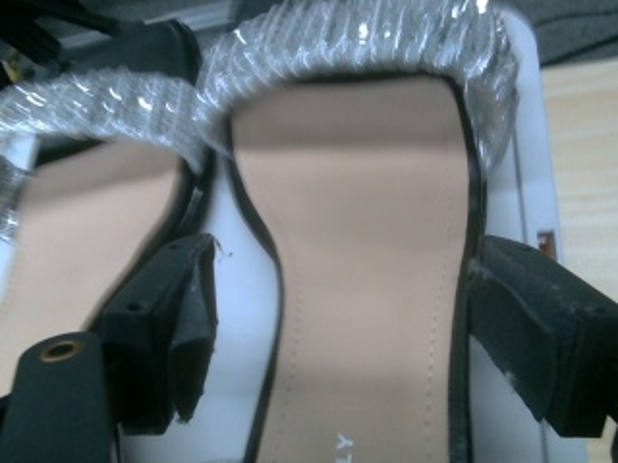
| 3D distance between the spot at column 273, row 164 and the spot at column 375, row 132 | 3.2 cm |
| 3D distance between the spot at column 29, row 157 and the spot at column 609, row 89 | 35.4 cm |
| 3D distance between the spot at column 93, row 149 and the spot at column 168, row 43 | 5.1 cm |
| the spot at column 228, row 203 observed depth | 15.9 cm |
